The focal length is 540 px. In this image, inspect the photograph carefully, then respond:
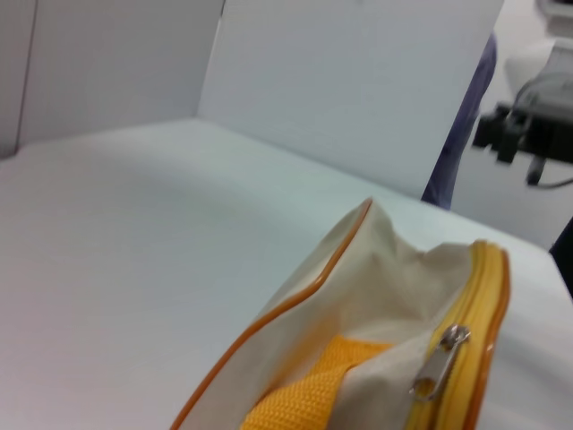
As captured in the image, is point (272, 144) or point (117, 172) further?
point (272, 144)

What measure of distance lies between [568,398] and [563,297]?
21.5 cm

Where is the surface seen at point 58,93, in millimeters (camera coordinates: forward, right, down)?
(593, -239, -134)

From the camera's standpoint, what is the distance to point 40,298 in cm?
33.5

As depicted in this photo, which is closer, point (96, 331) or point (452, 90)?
point (96, 331)

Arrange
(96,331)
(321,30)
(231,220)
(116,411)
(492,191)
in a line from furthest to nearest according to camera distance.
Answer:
(492,191)
(321,30)
(231,220)
(96,331)
(116,411)

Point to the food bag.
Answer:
(358, 296)

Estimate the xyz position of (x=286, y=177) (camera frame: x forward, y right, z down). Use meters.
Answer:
(0.702, 0.008, -0.051)

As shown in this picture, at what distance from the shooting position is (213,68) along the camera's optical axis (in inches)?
35.18

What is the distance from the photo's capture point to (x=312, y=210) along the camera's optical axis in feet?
2.030

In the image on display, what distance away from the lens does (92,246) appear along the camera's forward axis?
40.9 centimetres

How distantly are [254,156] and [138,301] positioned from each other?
0.417 meters

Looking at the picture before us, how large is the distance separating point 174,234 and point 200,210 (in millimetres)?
69

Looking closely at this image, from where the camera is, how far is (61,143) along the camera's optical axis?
1.895 feet

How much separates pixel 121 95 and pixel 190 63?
0.171m

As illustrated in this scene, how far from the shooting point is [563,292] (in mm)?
621

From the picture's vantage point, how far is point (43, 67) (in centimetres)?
55.8

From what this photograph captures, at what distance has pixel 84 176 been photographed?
1.701 ft
